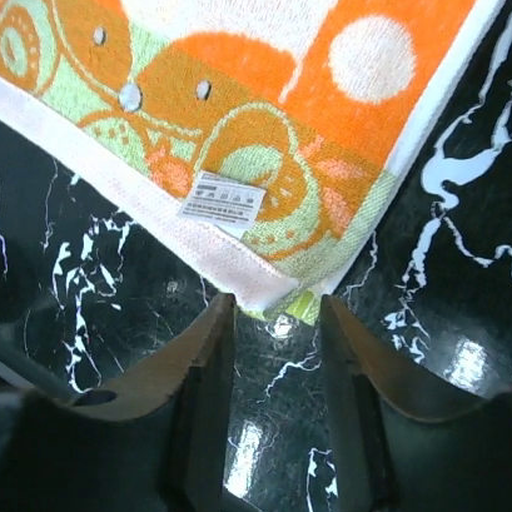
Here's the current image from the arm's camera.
Distance the end effector must still advance to draw level with the towel at (x=291, y=68)? Round it. Answer in a sentence.
In the gripper's forward direction, the gap from the tips to the towel at (x=291, y=68) measures 0.09 metres.
